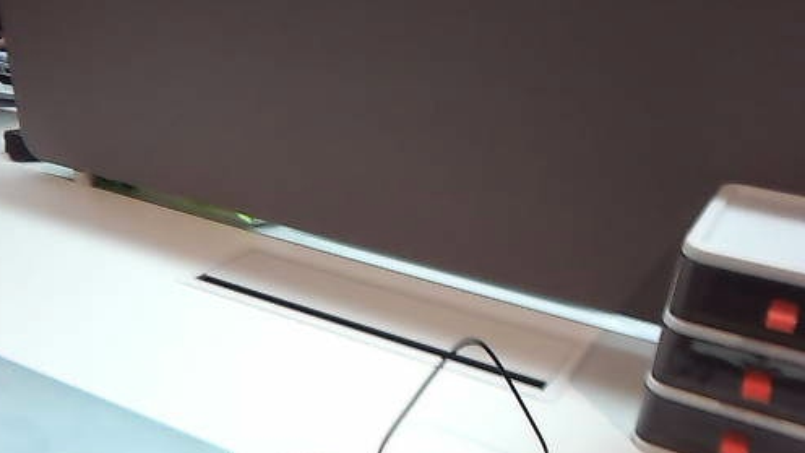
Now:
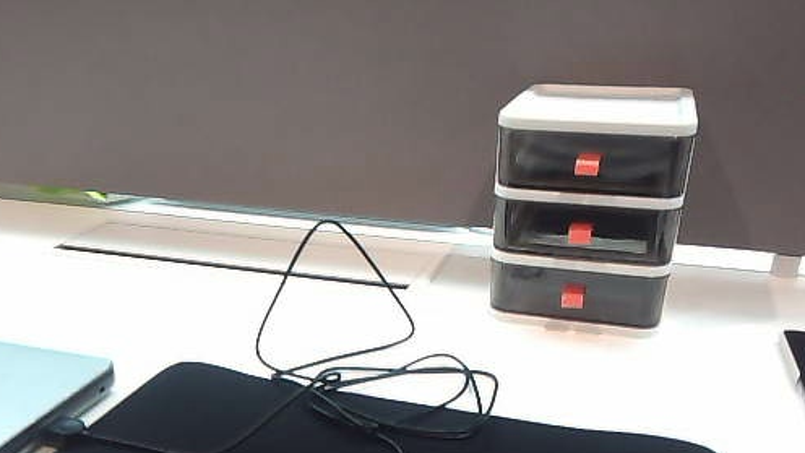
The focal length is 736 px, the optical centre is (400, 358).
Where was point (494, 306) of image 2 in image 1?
[639, 433]
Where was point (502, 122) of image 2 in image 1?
[686, 252]
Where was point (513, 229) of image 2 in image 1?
[678, 361]
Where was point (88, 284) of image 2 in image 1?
[223, 333]
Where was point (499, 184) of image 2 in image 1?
[670, 313]
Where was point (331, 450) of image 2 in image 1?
out of view
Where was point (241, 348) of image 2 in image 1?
[361, 450]
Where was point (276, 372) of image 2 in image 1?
out of view
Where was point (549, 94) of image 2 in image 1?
[744, 205]
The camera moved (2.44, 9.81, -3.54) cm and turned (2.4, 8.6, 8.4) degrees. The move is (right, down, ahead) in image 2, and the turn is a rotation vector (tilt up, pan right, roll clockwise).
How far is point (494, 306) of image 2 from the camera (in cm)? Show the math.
Same point in image 1: (639, 433)
Lens distortion: small
Without the rotation = (639, 433) rotated by (-2.4, -8.6, -8.4) degrees = (533, 434)
Shift in y = 434 - 306 = 128 px
Pixels from centre = 434 - 358 = 76 px
Depth = (focal length * move down - pixels from centre * move ahead) / shift = (736 * 9.81 - 76 * (-3.54)) / 128 = (7220.16 - (-269.04)) / 128 = 7489.2 / 128 = 58.5 cm
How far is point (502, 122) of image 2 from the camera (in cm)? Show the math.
Same point in image 1: (686, 252)
Lens distortion: small
Without the rotation = (686, 252) rotated by (-2.4, -8.6, -8.4) degrees = (549, 256)
Shift in y = 256 - 122 = 134 px
Pixels from centre = 256 - 358 = -102 px
Depth = (focal length * move down - pixels from centre * move ahead) / shift = (736 * 9.81 - (-102) * (-3.54)) / 134 = (7220.16 - 361.08) / 134 = 6859.08 / 134 = 51.2 cm
